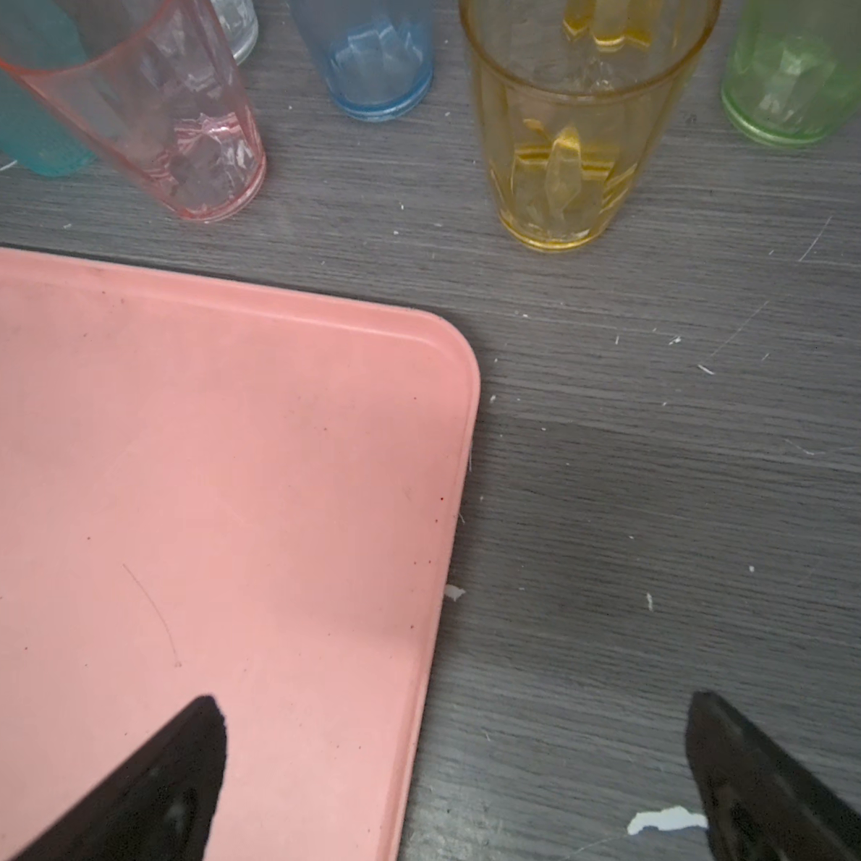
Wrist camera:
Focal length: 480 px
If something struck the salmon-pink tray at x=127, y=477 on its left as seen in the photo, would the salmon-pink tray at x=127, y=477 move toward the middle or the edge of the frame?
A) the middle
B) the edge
A

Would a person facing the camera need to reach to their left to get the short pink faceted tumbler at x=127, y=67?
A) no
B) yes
A

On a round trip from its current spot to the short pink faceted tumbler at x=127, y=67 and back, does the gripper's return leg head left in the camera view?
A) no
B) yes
A

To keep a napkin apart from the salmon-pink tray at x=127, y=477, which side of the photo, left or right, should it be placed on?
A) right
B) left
A

